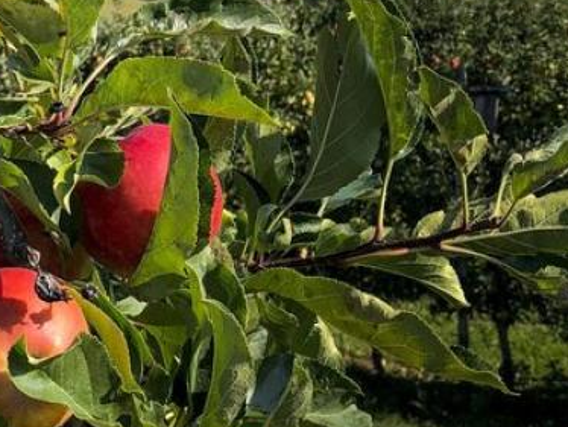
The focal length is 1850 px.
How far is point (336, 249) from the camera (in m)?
1.009
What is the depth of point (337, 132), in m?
0.972
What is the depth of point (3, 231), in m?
0.867
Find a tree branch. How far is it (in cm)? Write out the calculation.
Position in the image: (377, 248)
Endpoints: (255, 269), (498, 224)
Apparent size = √((498 - 255)² + (269 - 224)²) = 247 px
Physical size ≈ 13.3 cm
Depth = focal length · physical size / apparent size = 1850 · 13.3 / 247 = 99.6 cm
